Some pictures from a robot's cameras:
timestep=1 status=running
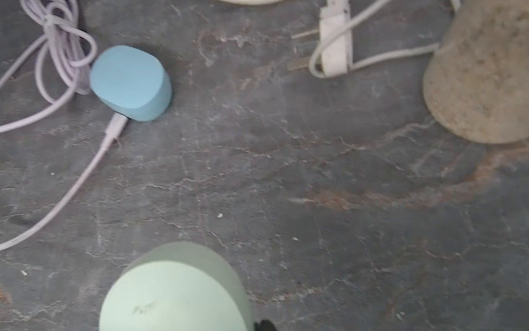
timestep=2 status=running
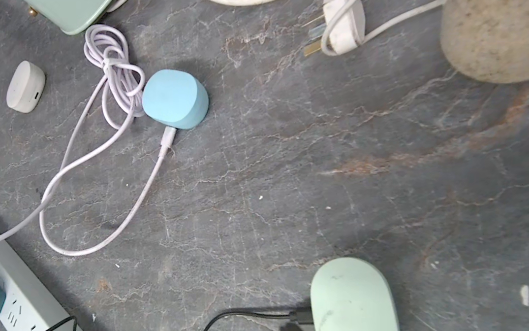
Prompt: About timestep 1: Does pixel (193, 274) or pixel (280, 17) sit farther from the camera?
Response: pixel (280, 17)

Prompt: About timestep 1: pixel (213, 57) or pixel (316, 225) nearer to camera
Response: pixel (316, 225)

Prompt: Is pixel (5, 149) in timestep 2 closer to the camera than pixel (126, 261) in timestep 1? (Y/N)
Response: N

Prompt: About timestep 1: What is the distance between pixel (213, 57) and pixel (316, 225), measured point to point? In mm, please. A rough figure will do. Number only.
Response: 155

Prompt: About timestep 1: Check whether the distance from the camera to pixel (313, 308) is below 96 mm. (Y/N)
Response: N

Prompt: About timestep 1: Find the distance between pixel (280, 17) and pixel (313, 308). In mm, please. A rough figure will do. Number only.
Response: 218

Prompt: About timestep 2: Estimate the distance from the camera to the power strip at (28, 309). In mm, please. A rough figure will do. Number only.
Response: 270

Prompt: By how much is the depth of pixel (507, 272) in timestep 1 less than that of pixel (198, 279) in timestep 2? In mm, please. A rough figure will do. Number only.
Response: 39

